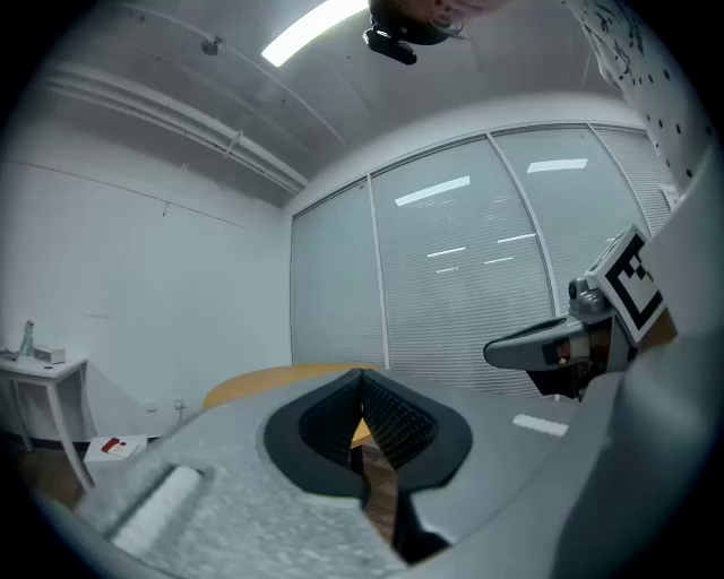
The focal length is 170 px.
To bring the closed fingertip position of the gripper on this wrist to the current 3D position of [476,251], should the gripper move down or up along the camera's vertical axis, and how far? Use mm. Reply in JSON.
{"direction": "up", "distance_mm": 294}

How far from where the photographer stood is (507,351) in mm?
132

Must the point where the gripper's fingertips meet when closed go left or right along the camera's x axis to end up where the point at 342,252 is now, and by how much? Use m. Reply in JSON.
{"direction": "left", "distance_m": 0.191}

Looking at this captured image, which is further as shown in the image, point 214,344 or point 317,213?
point 317,213

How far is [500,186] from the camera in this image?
92.7cm

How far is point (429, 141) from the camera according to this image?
1242mm

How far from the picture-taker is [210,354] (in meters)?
1.25

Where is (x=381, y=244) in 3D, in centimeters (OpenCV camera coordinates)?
(16.2, -35.2, 135.9)

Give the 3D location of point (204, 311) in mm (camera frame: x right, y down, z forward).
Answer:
(-1504, 226, 1283)

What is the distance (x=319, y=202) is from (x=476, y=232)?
1.67m

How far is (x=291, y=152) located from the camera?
2.04 m

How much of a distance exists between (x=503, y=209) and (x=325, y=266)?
1.56 m

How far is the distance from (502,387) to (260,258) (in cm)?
257.2

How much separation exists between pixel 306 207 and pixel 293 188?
0.43m

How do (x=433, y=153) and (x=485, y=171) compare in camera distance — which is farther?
(x=433, y=153)

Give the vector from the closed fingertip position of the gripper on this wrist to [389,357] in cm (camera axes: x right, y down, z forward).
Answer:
(19.5, 45.9, 107.8)

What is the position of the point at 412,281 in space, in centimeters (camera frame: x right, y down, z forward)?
(36.0, -5.0, 119.0)

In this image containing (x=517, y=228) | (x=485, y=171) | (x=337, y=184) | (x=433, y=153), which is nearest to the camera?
(x=517, y=228)

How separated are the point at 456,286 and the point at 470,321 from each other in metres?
0.24

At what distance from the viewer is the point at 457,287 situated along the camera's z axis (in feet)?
3.38

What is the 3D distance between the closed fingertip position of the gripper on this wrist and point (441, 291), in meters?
1.10

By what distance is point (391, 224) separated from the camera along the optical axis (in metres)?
1.34

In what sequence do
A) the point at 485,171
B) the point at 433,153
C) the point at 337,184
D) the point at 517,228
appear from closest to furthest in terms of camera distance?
1. the point at 517,228
2. the point at 485,171
3. the point at 433,153
4. the point at 337,184

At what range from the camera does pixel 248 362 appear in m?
1.54

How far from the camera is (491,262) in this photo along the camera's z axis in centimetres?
93.4

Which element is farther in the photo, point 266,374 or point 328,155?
point 328,155

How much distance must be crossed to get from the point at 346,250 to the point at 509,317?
1356 mm
